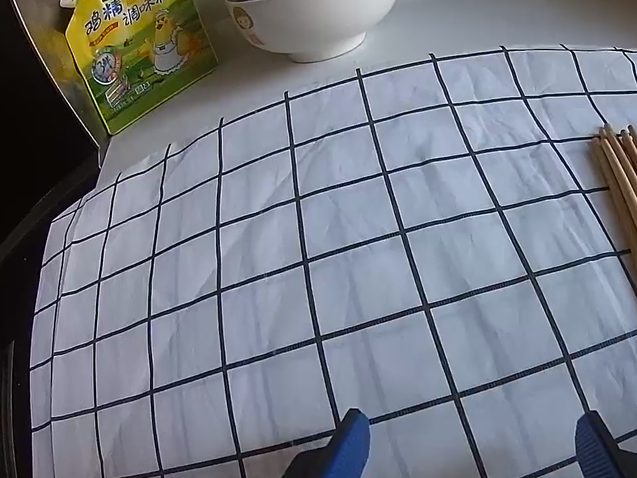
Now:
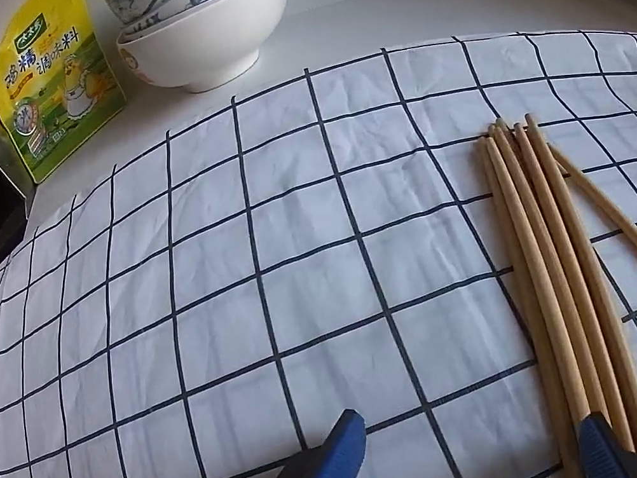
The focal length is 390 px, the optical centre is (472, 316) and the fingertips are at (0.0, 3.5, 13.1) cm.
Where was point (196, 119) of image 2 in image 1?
[318, 85]
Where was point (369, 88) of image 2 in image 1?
[492, 81]
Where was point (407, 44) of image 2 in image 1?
[523, 46]
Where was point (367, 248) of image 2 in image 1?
[508, 220]
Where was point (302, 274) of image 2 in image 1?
[448, 236]
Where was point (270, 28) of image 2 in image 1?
[384, 12]
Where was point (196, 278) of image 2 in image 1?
[331, 230]
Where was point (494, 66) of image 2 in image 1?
[599, 77]
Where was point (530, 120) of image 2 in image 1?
[632, 128]
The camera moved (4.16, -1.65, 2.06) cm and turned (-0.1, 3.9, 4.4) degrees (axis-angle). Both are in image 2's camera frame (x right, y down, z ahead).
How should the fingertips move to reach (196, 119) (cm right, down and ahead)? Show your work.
Same point in image 1: (318, 85)
Lens distortion: too large to triangulate
Estimated depth ≈ 15.4 cm
Right of the camera ≈ -15.2 cm
Down from the camera ≈ -10.8 cm
From the fingertips = (right, down, depth) - fingertips = (-15.2, -10.8, 15.4) - (0.0, 3.5, 13.1) = (-15.2, -14.3, 2.3) cm
Between the fingers? no
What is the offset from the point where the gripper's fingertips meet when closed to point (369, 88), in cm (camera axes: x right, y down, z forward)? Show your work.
Same point in image 1: (492, 81)
Lens distortion: too large to triangulate
Estimated depth ≈ 17.3 cm
Right of the camera ≈ -5.3 cm
Down from the camera ≈ -11.9 cm
From the fingertips = (right, down, depth) - fingertips = (-5.3, -11.9, 17.3) - (0.0, 3.5, 13.1) = (-5.3, -15.4, 4.2) cm
Between the fingers? no
